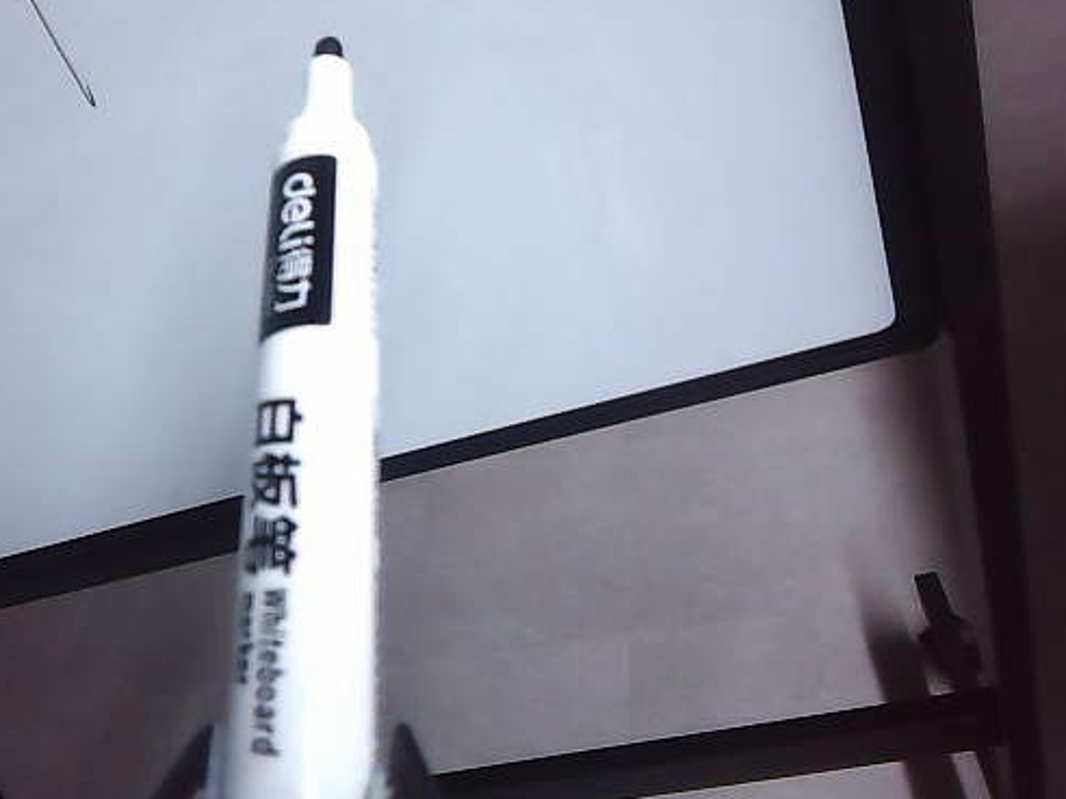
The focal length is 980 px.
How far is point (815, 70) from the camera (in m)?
0.376
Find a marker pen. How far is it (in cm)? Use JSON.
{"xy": [297, 735], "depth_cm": 9.0}
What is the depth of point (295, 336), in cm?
11.5
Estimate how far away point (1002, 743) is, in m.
0.659
